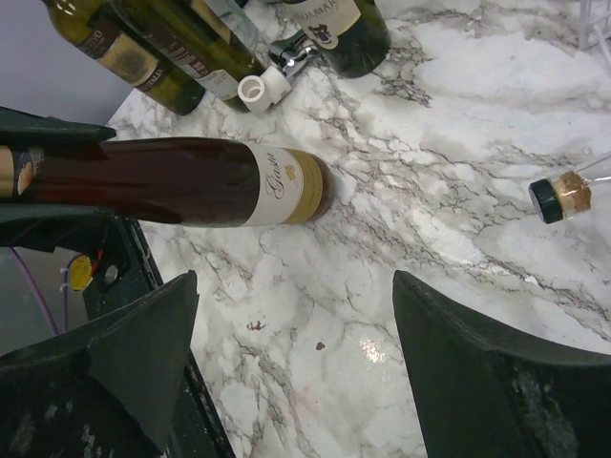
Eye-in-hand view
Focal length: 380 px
Would it be wrong to say the wine bottle at [194, 181] is in the right half of the picture?
(1) no
(2) yes
Answer: 2
If you stood behind the camera looking the way it points, which hand would be on the side of the labelled bottle at [563, 196]: right or left?
(1) left
(2) right
Answer: 2
Split the photo with one vertical cut so the wine bottle at [194, 181] and the labelled bottle at [563, 196] land in different parts: is the wine bottle at [194, 181] in the left or right part?
(1) right
(2) left
Answer: 2
